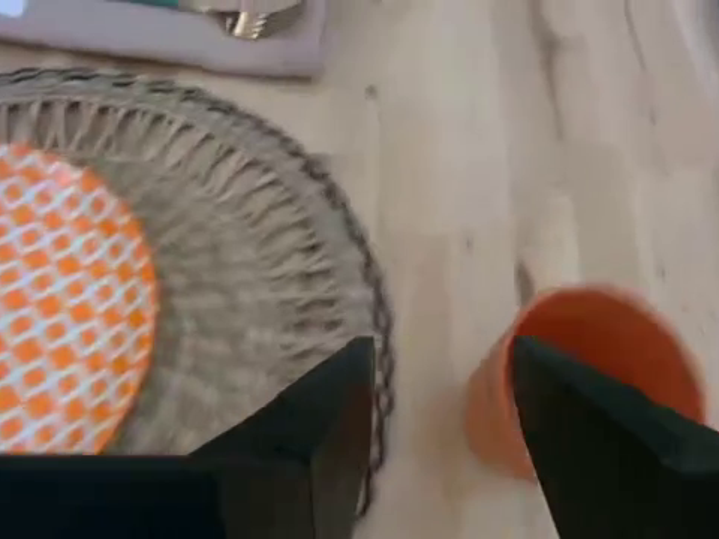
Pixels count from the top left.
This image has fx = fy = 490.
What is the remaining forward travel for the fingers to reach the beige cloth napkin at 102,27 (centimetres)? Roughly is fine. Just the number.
27
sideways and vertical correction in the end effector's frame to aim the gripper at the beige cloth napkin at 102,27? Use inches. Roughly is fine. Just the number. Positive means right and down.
[-8, -4]
